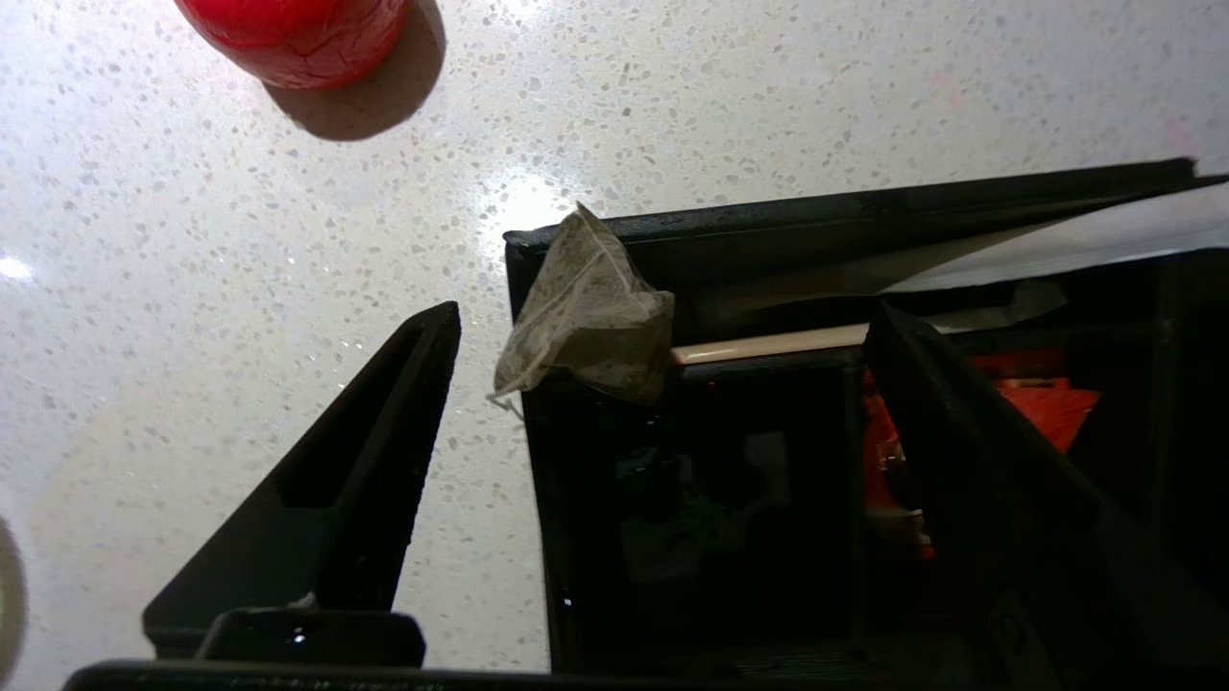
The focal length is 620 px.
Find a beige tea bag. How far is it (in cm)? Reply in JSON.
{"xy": [585, 326], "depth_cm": 12.6}
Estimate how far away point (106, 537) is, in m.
0.238
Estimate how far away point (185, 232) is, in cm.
23.7
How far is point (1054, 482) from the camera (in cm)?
8.1
